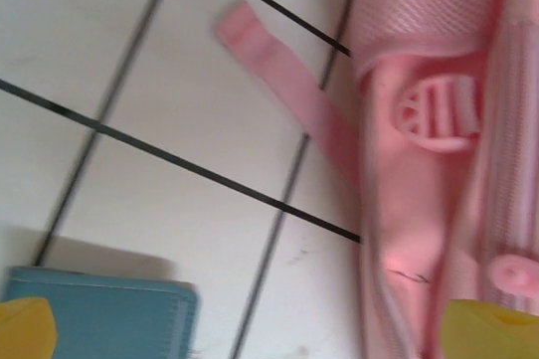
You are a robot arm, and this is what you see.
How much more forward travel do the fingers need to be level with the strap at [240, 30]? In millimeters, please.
Around 145 millimeters
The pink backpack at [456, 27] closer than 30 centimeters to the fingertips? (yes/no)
Yes
